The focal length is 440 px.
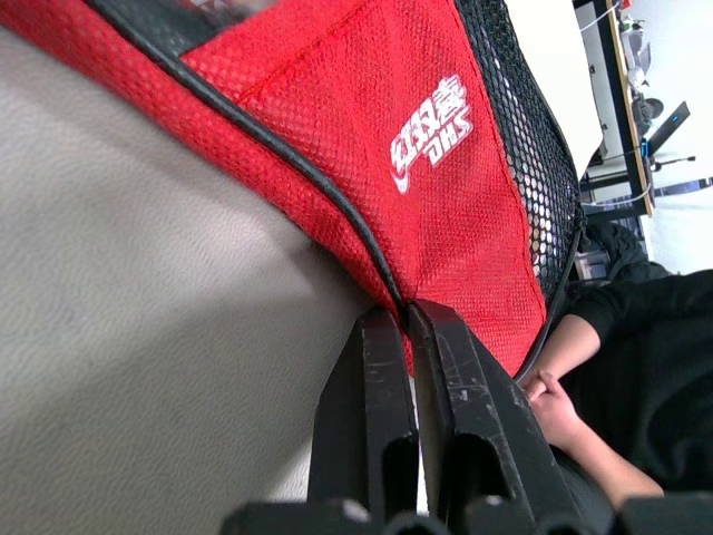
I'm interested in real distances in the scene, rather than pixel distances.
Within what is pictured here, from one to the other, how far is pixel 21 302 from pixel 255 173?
4.1 centimetres

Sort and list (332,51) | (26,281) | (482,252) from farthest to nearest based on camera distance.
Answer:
(482,252) → (332,51) → (26,281)

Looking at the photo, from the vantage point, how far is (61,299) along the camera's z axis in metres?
0.064

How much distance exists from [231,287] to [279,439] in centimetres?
3.2

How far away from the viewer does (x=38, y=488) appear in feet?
0.200

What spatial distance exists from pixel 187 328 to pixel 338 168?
0.131 feet

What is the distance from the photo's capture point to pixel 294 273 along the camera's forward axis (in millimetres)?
91

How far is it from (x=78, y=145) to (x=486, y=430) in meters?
0.073

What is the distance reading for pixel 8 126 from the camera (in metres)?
0.060

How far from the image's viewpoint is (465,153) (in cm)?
13.4

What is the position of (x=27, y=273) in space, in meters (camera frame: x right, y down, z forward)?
(-0.047, 0.000, 0.061)

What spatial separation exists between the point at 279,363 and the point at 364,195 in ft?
0.126

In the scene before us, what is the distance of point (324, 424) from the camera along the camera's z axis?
0.207ft

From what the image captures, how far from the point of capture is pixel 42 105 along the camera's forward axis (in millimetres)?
63

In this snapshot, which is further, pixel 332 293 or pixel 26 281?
pixel 332 293

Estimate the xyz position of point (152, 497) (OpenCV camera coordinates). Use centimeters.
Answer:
(-3.3, 3.7, 7.0)

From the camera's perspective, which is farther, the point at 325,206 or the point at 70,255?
the point at 325,206

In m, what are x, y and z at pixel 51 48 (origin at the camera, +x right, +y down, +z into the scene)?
(-0.044, -0.032, 0.063)

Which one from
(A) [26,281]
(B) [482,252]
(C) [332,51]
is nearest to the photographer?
(A) [26,281]

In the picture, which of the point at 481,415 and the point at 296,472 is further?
the point at 296,472

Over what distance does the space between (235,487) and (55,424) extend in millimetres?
33

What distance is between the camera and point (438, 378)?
0.069 meters

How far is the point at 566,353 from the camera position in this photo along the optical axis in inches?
33.21
